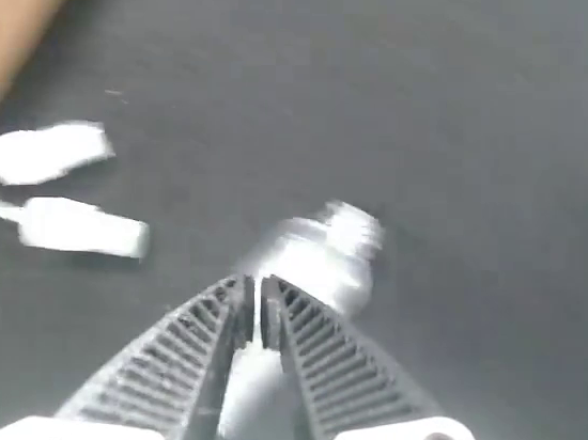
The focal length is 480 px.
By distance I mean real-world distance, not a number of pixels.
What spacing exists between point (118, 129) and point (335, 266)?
5.11 inches

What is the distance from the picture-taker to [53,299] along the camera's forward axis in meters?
0.23

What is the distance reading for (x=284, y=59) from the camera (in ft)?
0.84

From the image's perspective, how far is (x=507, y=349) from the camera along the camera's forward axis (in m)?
0.23

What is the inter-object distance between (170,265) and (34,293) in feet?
0.21

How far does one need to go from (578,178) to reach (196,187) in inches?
7.76

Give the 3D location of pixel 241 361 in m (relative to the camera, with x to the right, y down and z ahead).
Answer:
(-0.025, 0.066, 0.225)

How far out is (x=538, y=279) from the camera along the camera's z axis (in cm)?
24.1

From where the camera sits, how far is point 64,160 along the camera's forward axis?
239mm

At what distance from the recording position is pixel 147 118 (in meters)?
0.25

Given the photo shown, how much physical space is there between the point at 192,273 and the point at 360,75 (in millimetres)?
136

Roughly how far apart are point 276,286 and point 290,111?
0.475 feet

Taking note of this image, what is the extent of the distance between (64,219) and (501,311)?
0.22 meters

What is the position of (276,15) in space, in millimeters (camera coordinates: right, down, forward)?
(-10, -112, 262)

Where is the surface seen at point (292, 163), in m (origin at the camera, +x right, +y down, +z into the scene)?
(-0.001, -0.029, 0.246)

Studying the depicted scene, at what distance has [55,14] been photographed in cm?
25.5

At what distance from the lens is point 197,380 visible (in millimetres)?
92

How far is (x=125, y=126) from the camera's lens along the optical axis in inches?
9.64
